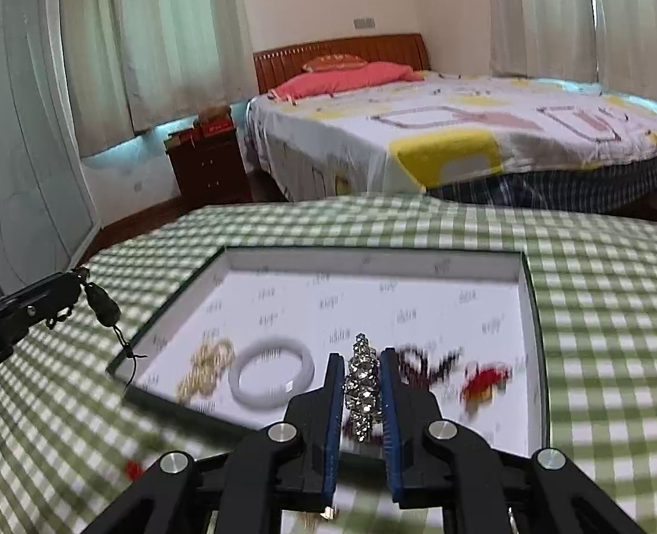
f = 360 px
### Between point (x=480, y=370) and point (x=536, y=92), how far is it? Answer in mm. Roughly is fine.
1425

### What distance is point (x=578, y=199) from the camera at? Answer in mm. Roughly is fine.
695

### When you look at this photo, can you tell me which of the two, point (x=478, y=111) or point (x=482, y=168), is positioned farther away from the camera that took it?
point (x=478, y=111)

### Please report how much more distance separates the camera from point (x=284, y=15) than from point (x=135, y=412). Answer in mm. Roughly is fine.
1836

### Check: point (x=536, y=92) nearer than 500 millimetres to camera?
No.

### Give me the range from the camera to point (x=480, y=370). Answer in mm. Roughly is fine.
213

